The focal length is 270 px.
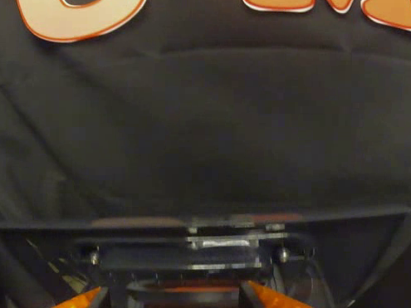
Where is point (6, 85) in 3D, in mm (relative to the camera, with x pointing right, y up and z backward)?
(-408, 182, -429)

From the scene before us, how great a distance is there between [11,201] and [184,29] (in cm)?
57.8

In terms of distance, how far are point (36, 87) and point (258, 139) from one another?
1.449 feet

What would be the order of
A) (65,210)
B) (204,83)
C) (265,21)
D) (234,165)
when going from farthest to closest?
(65,210)
(234,165)
(204,83)
(265,21)

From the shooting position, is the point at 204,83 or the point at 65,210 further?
the point at 65,210

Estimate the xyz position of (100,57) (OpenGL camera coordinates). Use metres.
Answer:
(-0.172, 0.195, -0.407)

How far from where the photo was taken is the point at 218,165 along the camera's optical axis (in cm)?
51.0

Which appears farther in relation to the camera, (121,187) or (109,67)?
(121,187)

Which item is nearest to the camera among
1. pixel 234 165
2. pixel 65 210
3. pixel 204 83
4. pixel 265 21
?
pixel 265 21

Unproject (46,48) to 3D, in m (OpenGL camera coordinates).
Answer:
(-0.283, 0.234, -0.393)

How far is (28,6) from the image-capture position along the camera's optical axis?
337 mm

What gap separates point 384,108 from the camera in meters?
0.420

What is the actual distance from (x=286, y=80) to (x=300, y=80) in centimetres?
2.5

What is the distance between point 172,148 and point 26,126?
1.081ft

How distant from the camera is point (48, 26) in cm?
36.5

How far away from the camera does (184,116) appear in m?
0.462

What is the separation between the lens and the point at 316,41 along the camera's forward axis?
373mm

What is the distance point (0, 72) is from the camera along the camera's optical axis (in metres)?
0.412

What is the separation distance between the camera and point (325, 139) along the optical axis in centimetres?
46.4

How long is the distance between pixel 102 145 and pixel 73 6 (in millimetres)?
318

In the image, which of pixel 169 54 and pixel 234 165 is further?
pixel 234 165

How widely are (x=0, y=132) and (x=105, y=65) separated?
1.003 feet

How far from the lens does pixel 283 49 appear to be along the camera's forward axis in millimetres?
387
